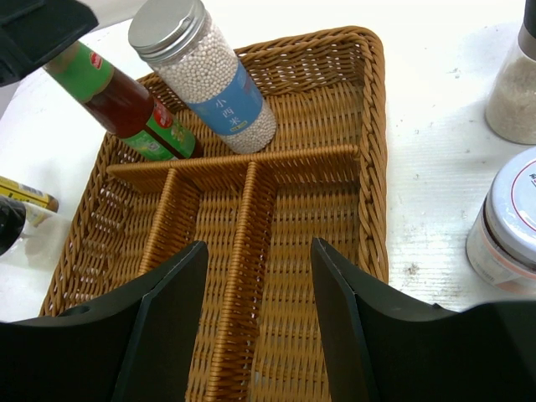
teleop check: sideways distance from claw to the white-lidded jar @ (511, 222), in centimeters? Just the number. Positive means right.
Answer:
12
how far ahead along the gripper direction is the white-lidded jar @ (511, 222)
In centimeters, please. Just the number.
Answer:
1
